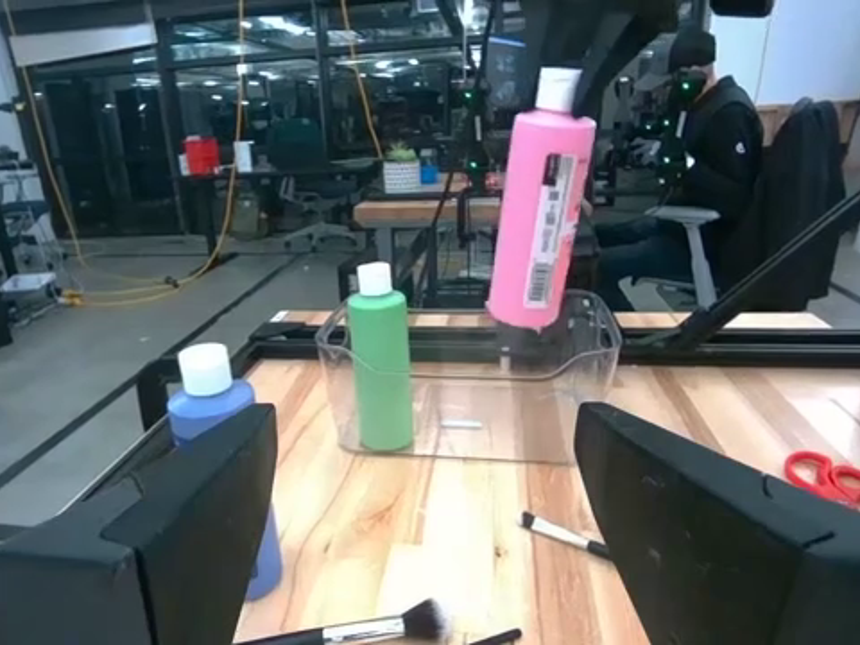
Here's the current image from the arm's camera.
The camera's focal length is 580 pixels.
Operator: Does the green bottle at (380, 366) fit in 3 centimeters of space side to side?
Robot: no
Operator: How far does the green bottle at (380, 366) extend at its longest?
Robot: 16.6 centimeters
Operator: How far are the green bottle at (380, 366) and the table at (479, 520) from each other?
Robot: 14.4 centimeters
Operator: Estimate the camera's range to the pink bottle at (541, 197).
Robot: 35.7 centimeters
